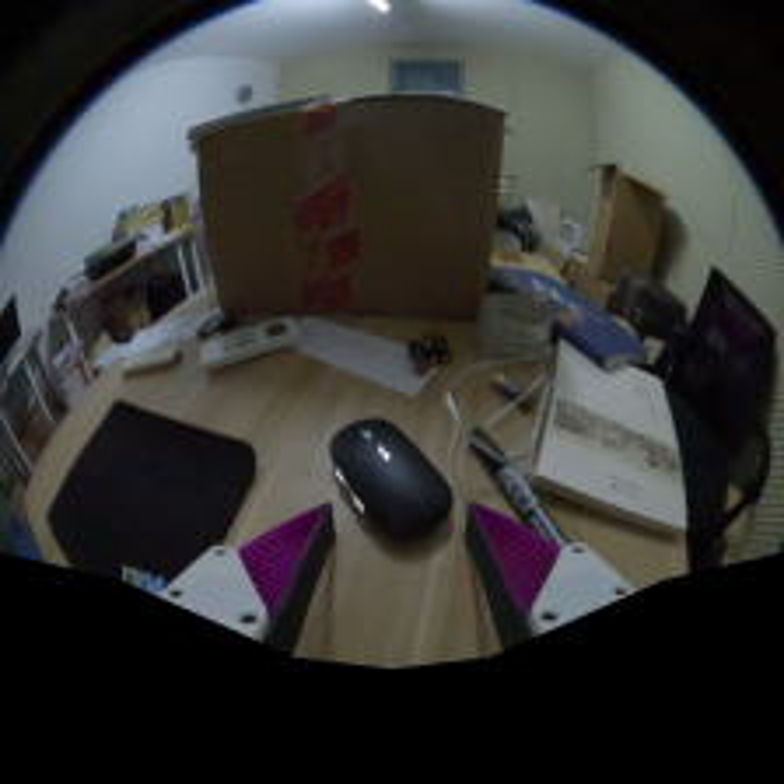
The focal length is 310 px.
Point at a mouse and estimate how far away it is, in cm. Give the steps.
Location: (386, 477)
Edges: (358, 509), (418, 449)
Span in pixels = √((418 − 358)² + (509 − 449)²) = 85 px
True span ≈ 5.6 cm
Distance from the camera = focal length × true span ÷ span in pixels = 310 × 5.6 ÷ 85 = 20.4 cm
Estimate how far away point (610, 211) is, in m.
1.203
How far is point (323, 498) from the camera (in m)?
0.207
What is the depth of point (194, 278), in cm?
192.5
